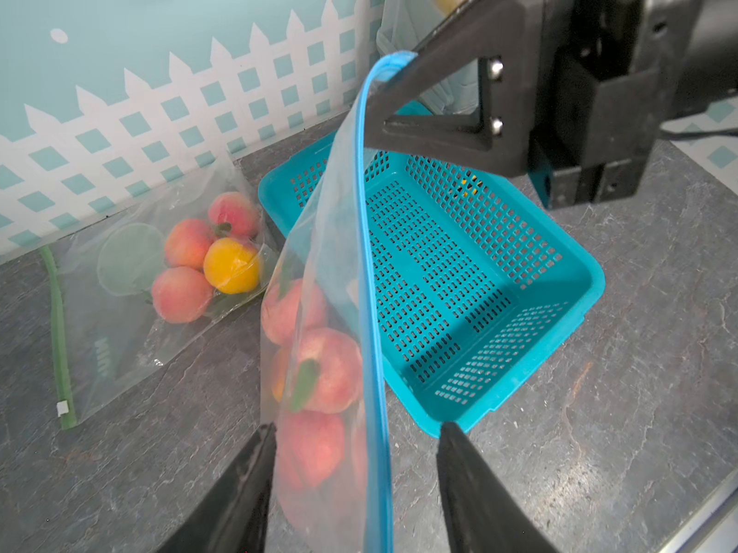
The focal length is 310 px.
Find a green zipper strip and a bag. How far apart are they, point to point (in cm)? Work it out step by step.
Green zipper strip: at (56, 321), depth ≈ 42.2 cm
Bag: at (167, 283), depth ≈ 38.9 cm
Offset in the image plane ≈ 17.8 cm
Depth offset = 42.2 - 38.9 = 3.3 cm
Distance = √(offset in the image plane² + depth offset²) = √(17.8² + 3.3²) = 18.1 cm
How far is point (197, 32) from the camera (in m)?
0.416
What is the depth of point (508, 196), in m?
0.391
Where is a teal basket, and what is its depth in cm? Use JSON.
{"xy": [490, 285], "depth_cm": 44.6}
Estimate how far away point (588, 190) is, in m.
0.121
